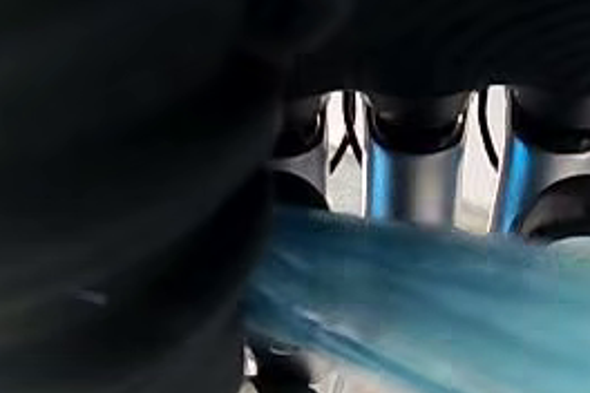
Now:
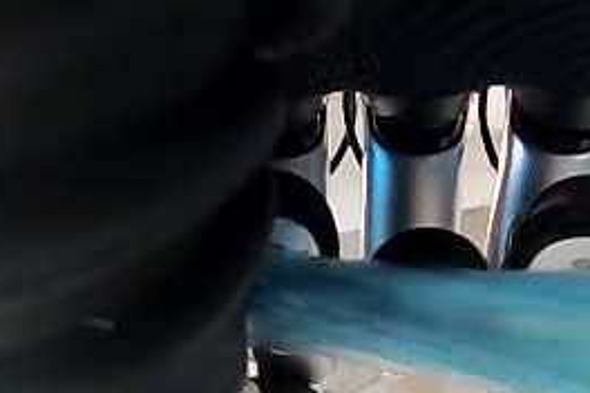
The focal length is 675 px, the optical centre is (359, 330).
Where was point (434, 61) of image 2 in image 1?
on the gripper
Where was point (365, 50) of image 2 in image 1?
on the gripper
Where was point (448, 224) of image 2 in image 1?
on the gripper
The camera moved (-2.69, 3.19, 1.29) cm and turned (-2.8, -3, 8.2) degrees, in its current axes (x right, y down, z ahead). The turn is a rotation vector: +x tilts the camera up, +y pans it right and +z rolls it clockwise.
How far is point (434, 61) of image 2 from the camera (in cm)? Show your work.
Same point in image 1: it moves with the camera, so can't triangulate
Depth ~ 7.1 cm
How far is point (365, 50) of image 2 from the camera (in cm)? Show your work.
Same point in image 1: it moves with the camera, so can't triangulate
Depth ~ 6.9 cm
